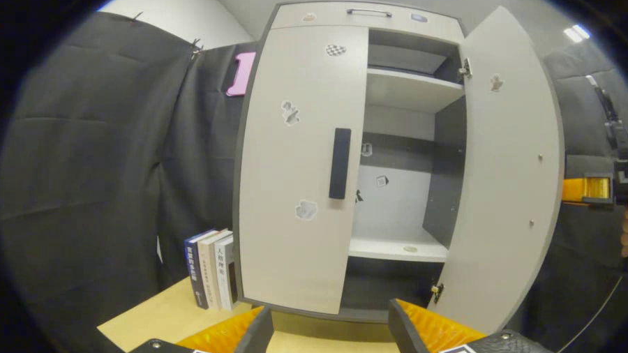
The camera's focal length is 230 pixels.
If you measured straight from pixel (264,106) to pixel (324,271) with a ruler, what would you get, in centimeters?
44 centimeters
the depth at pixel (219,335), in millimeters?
86 millimeters
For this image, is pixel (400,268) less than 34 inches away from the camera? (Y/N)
Y
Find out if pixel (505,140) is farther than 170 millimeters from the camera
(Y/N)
Y
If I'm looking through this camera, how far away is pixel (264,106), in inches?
19 inches
